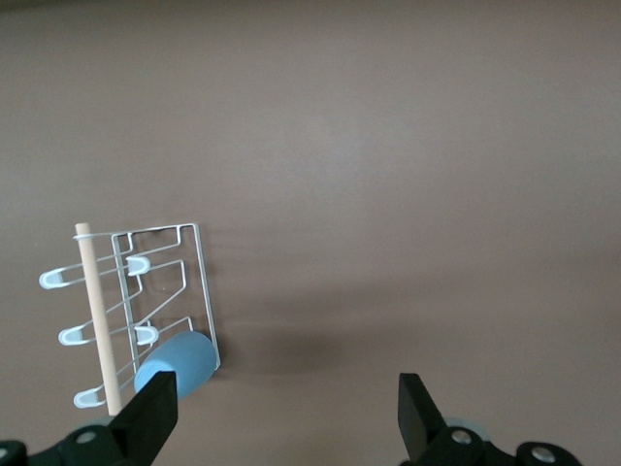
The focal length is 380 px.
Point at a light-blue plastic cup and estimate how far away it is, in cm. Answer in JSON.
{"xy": [186, 354], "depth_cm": 47.8}
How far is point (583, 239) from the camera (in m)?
0.536
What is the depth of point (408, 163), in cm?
54.0
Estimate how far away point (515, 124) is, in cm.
52.8
